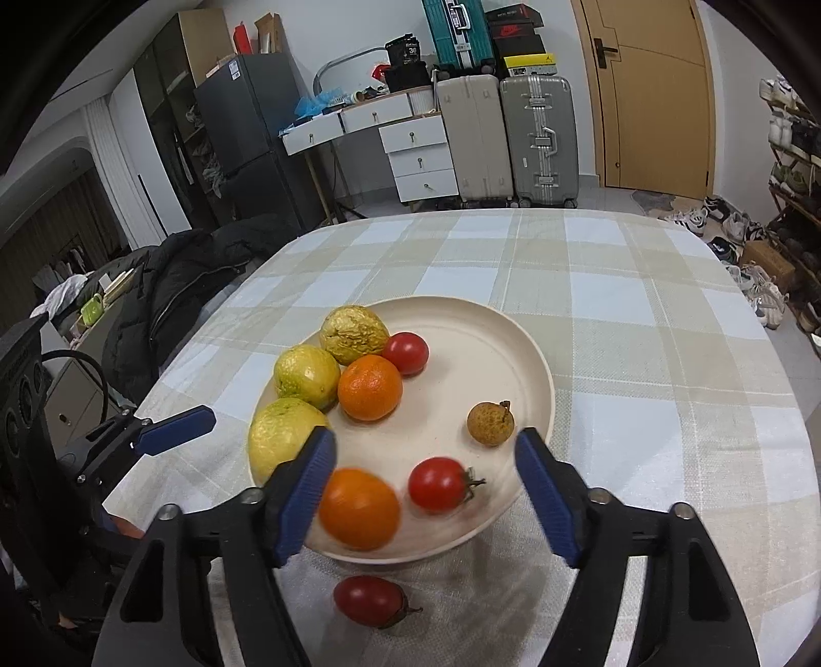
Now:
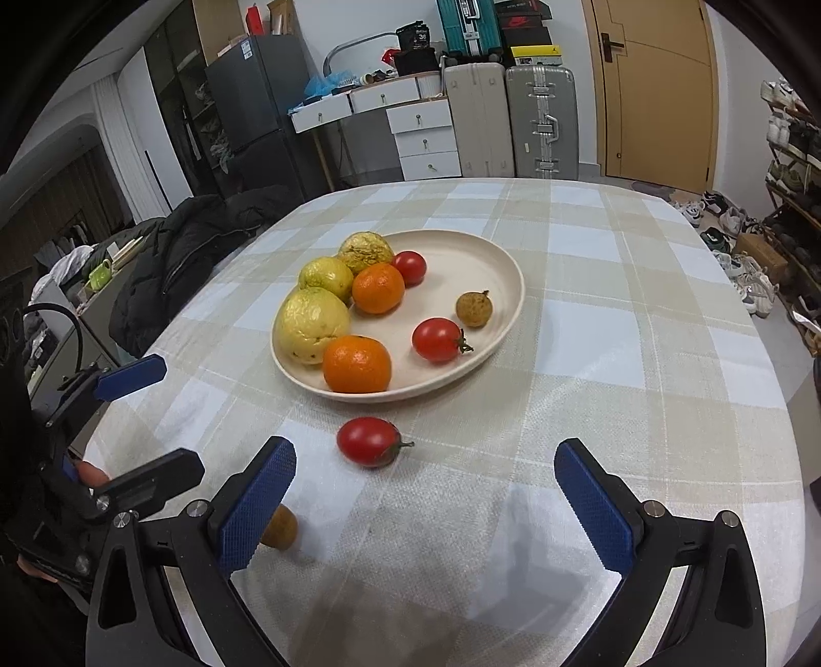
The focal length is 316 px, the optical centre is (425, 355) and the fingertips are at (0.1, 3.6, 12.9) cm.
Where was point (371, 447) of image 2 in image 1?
[374, 610]
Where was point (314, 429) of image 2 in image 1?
[308, 569]
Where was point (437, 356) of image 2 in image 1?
[443, 507]
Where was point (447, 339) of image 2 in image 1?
[452, 488]
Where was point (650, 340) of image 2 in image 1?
[692, 441]
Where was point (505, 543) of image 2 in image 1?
out of view
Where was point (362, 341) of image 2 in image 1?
[352, 478]
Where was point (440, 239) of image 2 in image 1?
[443, 308]
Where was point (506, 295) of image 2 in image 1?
[527, 389]
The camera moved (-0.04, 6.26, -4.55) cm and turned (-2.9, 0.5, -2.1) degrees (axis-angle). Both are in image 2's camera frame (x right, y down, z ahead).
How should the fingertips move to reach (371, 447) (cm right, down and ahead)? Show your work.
Same point in image 1: (374, 610)
Lens distortion: too large to triangulate
Depth ≈ 15.0 cm
Right of the camera ≈ -2.6 cm
Down from the camera ≈ 4.6 cm
Offset = (right, down, depth) - fingertips = (-2.6, 4.6, 15.0) - (0.1, 3.6, 12.9) = (-2.7, 1.0, 2.1) cm
Between the fingers? no
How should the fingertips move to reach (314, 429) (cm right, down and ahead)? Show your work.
Same point in image 1: (308, 569)
Lens distortion: too large to triangulate
Depth ≈ 18.9 cm
Right of the camera ≈ -7.0 cm
Down from the camera ≈ 4.7 cm
Offset = (right, down, depth) - fingertips = (-7.0, 4.7, 18.9) - (0.1, 3.6, 12.9) = (-7.1, 1.1, 6.0) cm
Between the fingers? no
